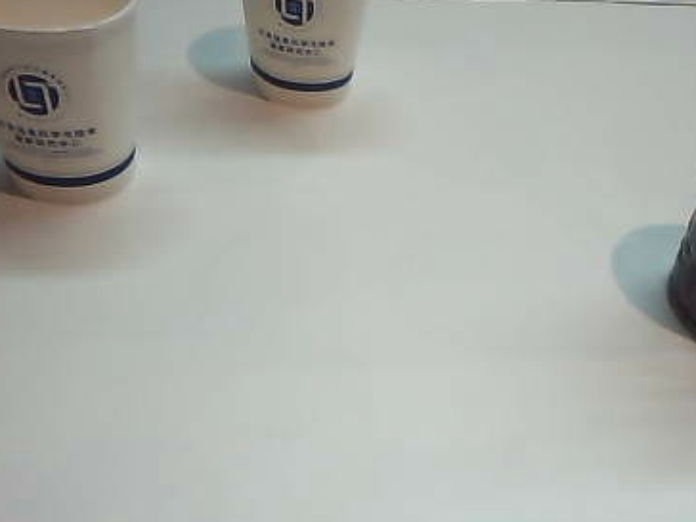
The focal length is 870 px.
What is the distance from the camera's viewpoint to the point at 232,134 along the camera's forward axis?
1.467 feet

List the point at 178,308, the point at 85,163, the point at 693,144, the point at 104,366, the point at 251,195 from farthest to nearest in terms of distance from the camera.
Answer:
1. the point at 693,144
2. the point at 251,195
3. the point at 85,163
4. the point at 178,308
5. the point at 104,366

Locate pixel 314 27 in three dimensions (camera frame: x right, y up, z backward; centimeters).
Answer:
(-1.6, 11.4, -43.7)

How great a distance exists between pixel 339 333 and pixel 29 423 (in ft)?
0.379

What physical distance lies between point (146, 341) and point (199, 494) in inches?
2.89

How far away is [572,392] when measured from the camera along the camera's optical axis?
1.078ft

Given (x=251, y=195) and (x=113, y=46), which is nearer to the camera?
(x=113, y=46)

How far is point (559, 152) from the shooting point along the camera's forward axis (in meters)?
0.456

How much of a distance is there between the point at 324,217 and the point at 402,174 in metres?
0.053

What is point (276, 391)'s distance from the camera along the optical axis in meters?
0.322

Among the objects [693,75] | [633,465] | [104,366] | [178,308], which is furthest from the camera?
[693,75]

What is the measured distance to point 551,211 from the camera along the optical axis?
416 mm

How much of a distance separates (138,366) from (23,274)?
70 mm

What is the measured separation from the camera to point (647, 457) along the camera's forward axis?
0.307 m

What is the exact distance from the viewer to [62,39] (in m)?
0.338

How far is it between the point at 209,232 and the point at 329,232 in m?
0.053

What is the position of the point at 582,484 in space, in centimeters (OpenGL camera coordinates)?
(8.2, -7.9, -29.6)

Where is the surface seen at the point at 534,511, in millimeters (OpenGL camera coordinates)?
(63, -85, -287)

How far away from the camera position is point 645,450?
309 mm

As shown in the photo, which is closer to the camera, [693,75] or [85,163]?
[85,163]

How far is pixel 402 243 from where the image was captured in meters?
0.391

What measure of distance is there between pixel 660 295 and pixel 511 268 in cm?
6.7

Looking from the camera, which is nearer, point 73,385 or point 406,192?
point 73,385
